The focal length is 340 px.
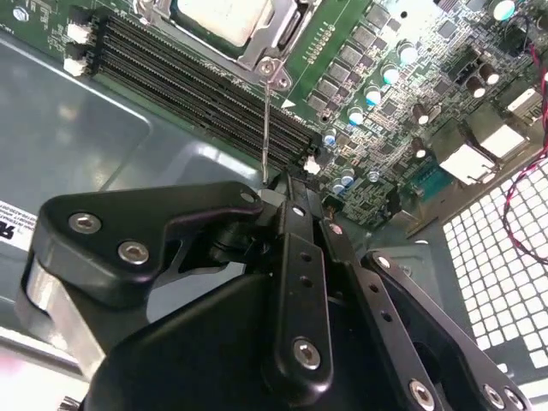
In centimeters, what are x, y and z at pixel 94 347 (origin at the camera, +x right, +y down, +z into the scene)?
(-3.2, 2.6, 6.0)

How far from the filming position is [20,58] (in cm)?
19.5

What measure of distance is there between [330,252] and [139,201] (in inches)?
2.32

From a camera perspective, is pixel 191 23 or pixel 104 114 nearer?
pixel 191 23

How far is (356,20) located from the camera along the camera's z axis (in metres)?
0.17

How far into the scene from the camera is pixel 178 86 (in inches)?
7.96

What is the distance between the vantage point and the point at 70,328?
0.07m

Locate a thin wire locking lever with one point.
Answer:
(266, 121)

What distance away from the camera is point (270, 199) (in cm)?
12.5

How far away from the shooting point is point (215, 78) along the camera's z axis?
0.20 metres

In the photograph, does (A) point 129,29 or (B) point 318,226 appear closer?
(B) point 318,226

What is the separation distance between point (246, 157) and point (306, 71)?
0.07 m

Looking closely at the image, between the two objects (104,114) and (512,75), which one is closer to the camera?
(512,75)

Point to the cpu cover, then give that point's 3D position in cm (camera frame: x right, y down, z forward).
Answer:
(273,37), at (0.1, -8.5, 17.2)

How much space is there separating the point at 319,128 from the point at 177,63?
9.1 centimetres

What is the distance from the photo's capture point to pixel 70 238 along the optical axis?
0.211 feet

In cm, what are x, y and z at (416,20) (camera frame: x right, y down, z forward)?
(6.9, -8.8, 16.2)

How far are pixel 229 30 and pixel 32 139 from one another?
4.44 inches

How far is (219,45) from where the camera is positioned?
0.18 m
